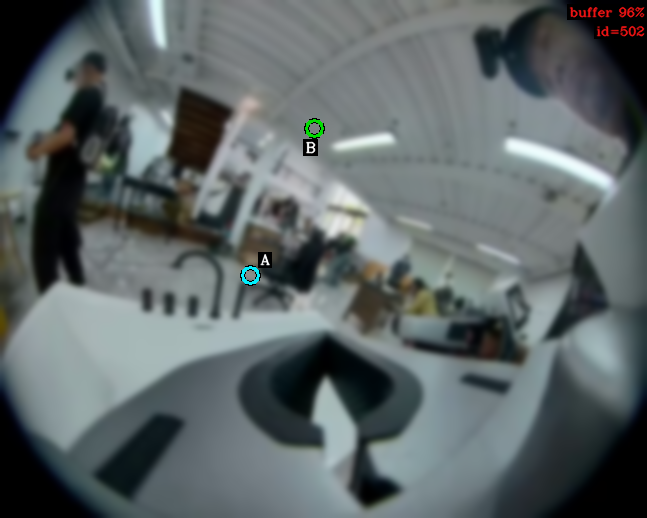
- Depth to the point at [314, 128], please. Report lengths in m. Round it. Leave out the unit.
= 2.3
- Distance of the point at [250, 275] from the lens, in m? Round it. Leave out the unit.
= 2.2
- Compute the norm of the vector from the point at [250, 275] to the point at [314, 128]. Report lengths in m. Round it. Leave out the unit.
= 2.8
